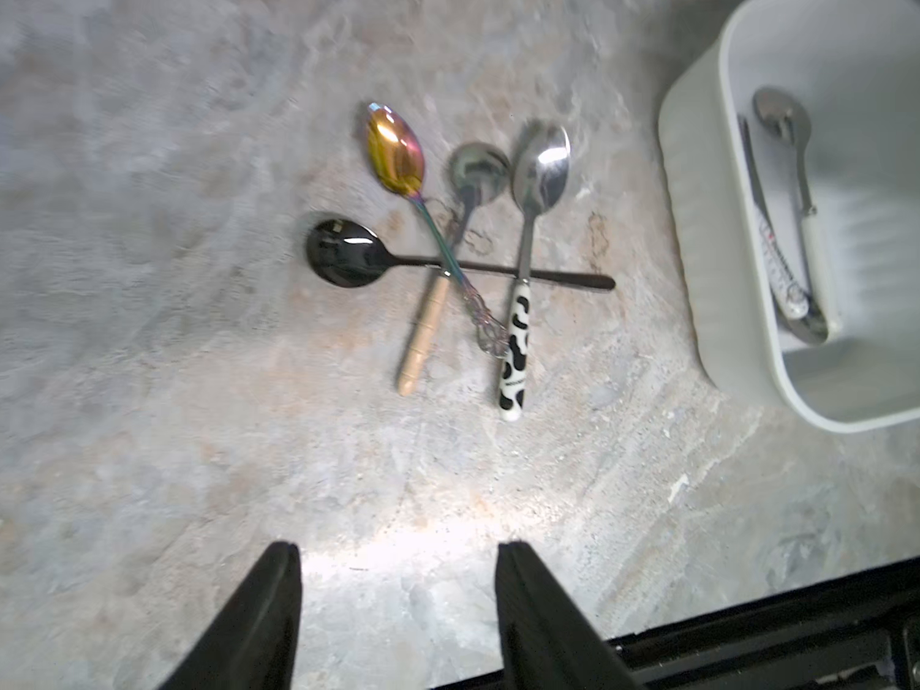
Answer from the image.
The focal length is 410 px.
### Is the cow-patterned handle at (x=517, y=349) positioned on the right or on the left of the black spoon at (x=346, y=254), as seen in the image?
Right

### Would the wooden-handled spoon at (x=477, y=168) need to travel left to come in line with the gripper, which stays still? Write 1 for yes and 0 for no.
1

### what move in the camera's directions, left/right, up/down and forward/back, gets the gold rainbow spoon at (x=394, y=149) to where the wooden-handled spoon at (x=477, y=168) is? Answer in metres.
Right 0.057m, down 0.004m, forward 0.022m

### To bring the wooden-handled spoon at (x=477, y=168) over to the cow-patterned handle at (x=517, y=349), does the robot need to move it down or up in the image?
Down

